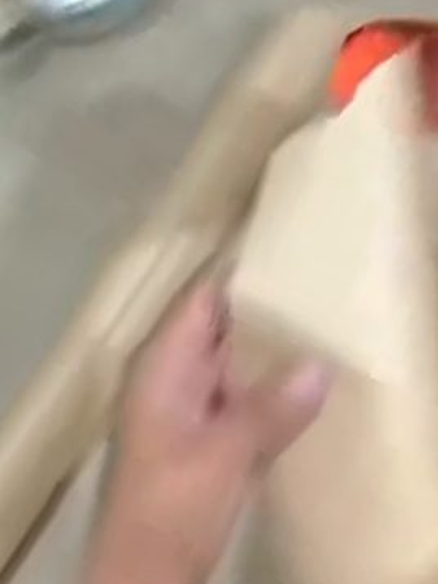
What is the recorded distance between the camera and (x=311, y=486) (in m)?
0.48

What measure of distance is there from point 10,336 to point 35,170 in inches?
4.77

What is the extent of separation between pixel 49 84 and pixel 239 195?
0.16m

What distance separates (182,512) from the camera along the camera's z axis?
0.39 metres

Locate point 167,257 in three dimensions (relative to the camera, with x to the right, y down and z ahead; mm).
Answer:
(-37, -25, 769)

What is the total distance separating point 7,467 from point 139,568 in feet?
1.29

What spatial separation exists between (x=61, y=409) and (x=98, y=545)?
390mm

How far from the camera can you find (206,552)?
39.0cm

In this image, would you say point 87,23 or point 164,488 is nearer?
point 164,488

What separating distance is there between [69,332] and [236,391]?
15.24 inches

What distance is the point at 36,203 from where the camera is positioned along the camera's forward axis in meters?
0.77

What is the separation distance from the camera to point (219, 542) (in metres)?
0.39

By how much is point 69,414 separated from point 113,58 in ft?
0.86

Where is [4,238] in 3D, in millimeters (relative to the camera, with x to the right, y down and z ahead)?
(-155, -39, 766)

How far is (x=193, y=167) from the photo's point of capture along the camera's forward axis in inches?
30.09

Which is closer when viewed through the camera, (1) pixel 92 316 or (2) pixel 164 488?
(2) pixel 164 488

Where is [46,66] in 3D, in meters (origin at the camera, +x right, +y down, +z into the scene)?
(-0.124, -0.163, 0.759)

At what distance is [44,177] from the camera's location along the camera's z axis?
0.77 meters

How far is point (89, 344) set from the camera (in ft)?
2.54

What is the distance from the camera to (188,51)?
2.453 ft
